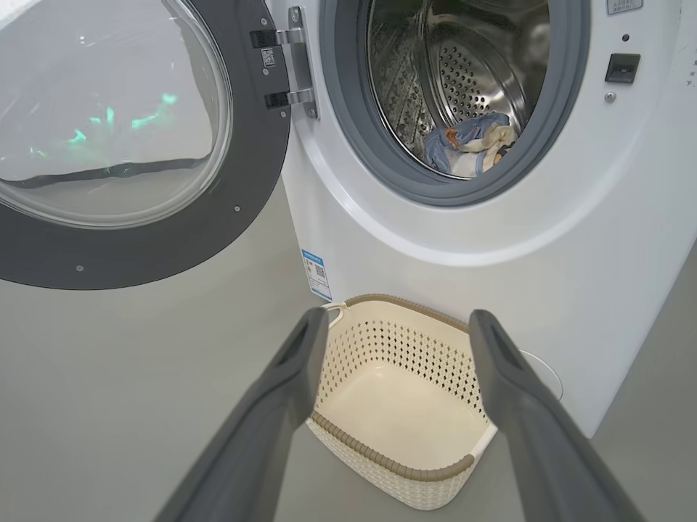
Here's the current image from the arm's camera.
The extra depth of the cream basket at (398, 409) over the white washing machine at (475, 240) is 11.0 cm.
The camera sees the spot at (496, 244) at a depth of 40.9 cm.
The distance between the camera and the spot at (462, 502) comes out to 41.0 cm.
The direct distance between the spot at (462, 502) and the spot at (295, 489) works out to 20.8 cm.
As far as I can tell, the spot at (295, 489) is 45.8 cm from the camera.
